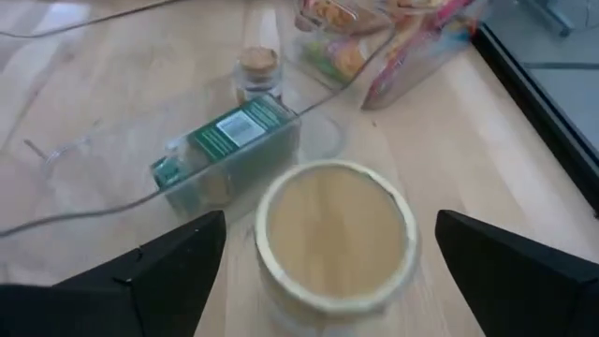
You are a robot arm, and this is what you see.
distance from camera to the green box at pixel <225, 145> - 210 mm
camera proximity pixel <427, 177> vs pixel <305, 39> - Pixel <427, 177>
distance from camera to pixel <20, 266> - 199 mm
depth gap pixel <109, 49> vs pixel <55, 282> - 149 mm
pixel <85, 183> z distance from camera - 239 mm
